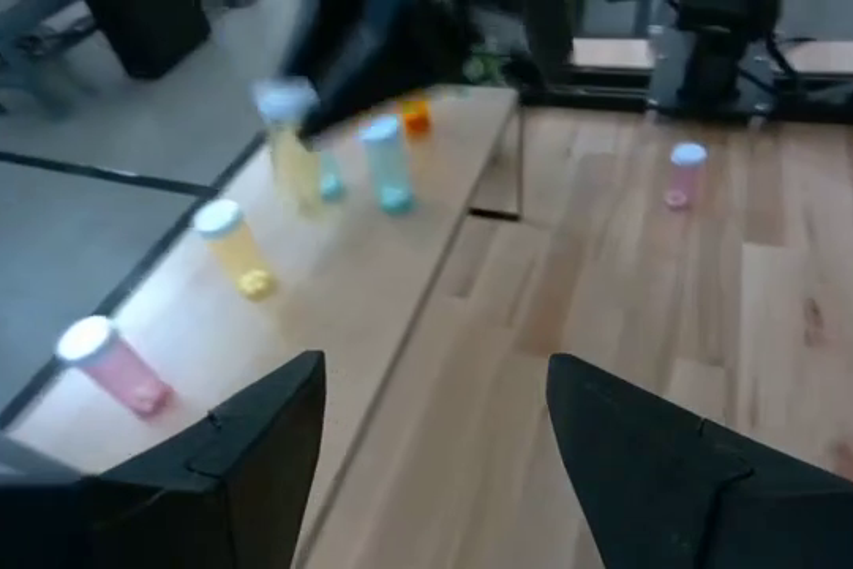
Sweeping left in the camera image, does the gripper travel toward or away from the yellow bottle at (218, 223)?
Toward.

If the pink bottle at (92, 348) were pushed sideways toward the image's middle, would it go right or left?
Right.

Zoomed in at the bottom of this image and scrolling up, which of the pink bottle at (92, 348) or the yellow bottle at (218, 223) comes into view first?
The pink bottle.

Which side of the frame should the arm head for if it wants to touch the yellow bottle at (218, 223): right or left?
Left.

